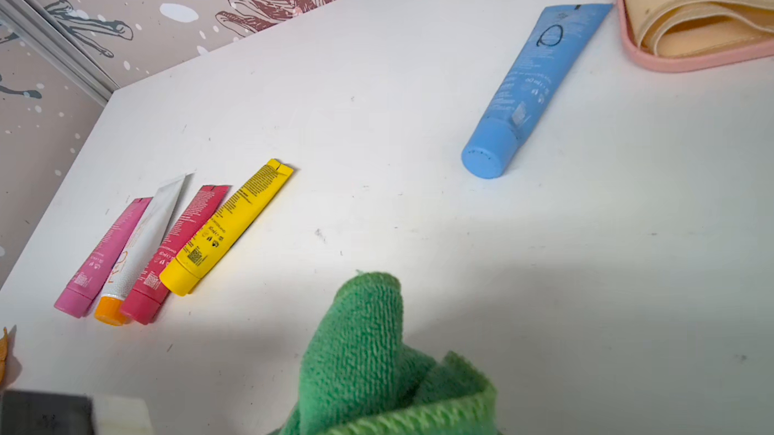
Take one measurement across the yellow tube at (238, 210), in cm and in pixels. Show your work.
Actual size ≈ 13.5 cm
Opposite edges: (169, 289), (281, 163)
Size in pixels = √((281 − 169)² + (289 − 163)²) = 169 px
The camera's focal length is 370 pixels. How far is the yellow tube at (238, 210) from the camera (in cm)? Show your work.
Distance = focal length × actual size / size in pixels = 370 × 13.5 / 169 = 29.6 cm
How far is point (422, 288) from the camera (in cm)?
22.0
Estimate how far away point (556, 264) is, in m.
0.190
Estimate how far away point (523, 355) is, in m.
0.183
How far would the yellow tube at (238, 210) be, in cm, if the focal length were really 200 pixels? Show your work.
Distance = focal length × actual size / size in pixels = 200 × 13.5 / 169 = 16.0 cm
